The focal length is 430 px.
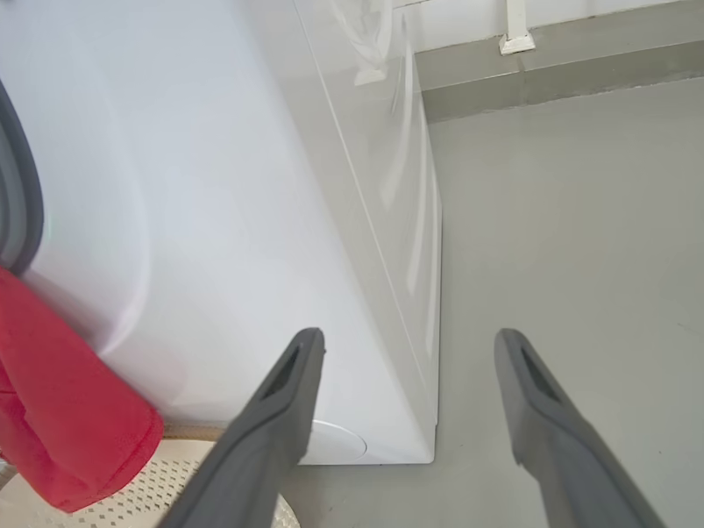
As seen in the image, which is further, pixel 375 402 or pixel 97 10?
pixel 375 402

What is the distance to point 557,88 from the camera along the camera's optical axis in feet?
2.625

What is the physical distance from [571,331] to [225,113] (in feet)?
1.439

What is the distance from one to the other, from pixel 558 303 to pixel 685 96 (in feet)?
1.721

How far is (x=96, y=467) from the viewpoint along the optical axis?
0.307 metres

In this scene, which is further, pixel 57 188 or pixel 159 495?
pixel 159 495

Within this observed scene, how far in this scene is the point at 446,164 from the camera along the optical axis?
76.1 cm

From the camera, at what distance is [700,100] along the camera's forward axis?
2.229 feet

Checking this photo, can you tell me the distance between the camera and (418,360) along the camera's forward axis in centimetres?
36.4

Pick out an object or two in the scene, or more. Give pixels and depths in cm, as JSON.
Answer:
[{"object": "washing machine", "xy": [229, 176], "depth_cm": 19.2}]

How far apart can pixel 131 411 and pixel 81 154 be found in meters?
0.199

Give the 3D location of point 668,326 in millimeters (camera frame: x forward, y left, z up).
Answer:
(430, -343, -68)

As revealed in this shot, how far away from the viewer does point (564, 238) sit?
56.3 cm

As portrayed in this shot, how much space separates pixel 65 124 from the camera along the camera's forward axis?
0.670ft

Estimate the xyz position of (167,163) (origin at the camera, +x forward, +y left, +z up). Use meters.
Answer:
(0.190, 0.077, 0.042)

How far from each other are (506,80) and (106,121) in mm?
789

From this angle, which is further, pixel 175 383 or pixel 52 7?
pixel 175 383

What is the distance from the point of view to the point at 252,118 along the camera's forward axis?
0.171m
